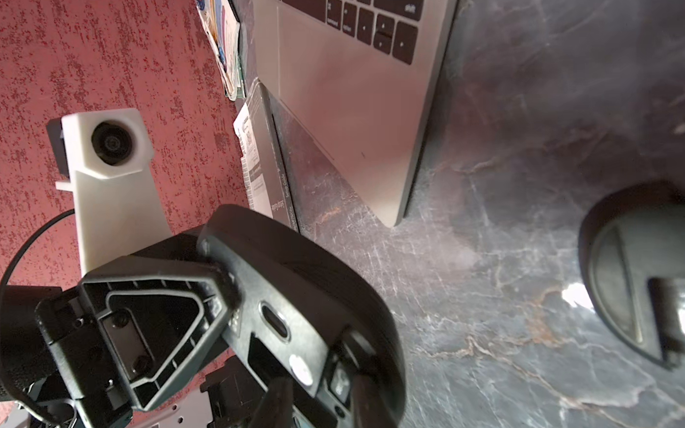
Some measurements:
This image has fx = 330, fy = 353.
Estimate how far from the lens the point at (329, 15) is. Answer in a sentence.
It's roughly 22.9cm from the lens.
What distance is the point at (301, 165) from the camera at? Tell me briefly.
Around 37.6cm.
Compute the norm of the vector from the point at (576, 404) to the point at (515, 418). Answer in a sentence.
My estimate is 4.0cm.
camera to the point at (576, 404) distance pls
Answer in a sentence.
That's 14.4cm.
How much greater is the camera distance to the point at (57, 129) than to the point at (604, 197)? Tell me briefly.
by 4.3cm
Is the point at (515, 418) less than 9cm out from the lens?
No
